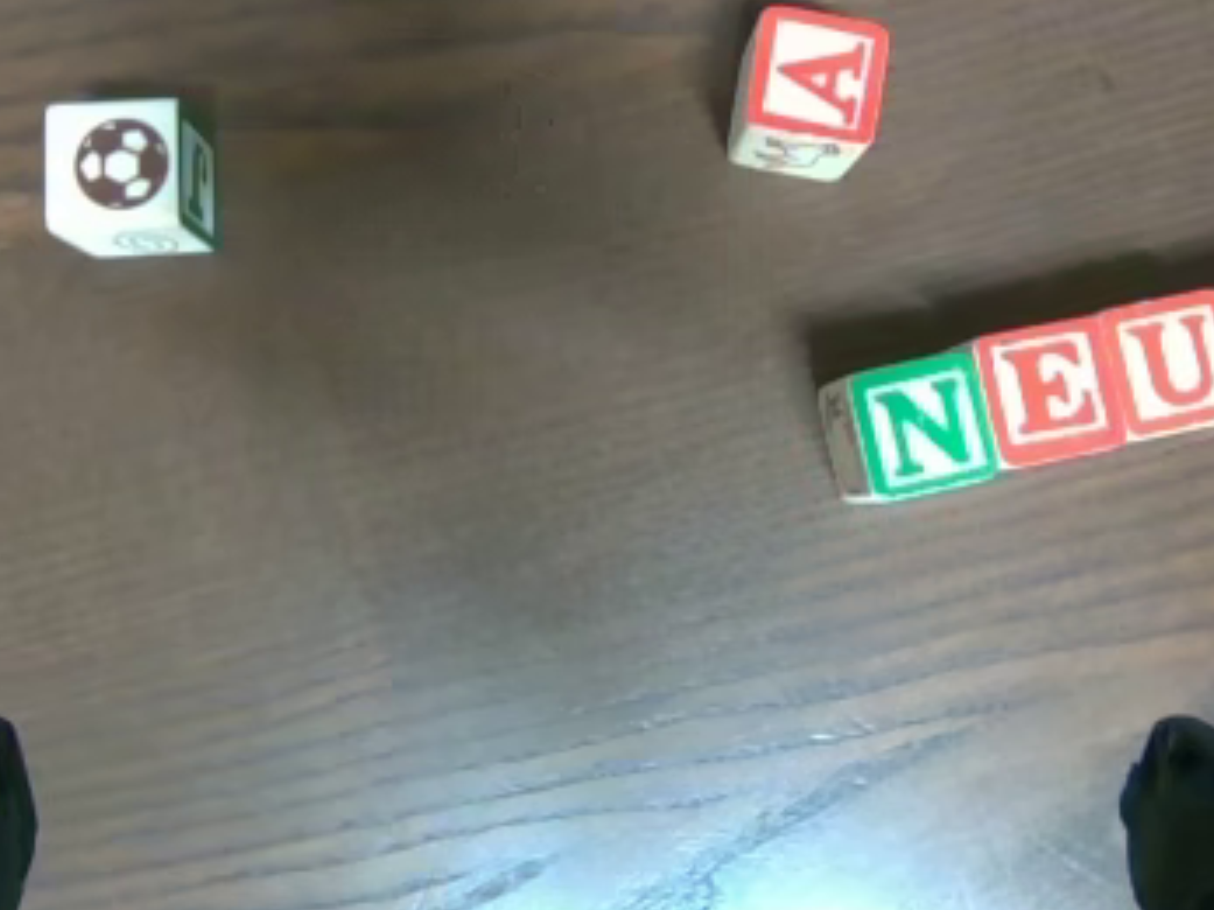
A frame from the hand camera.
Query: The block at (813, 71) less wide than 0.02m? Answer yes or no.
Result: no
Query: How far is the block at (813, 71) from me, looking through this camera?
Result: Estimated at 0.260m.
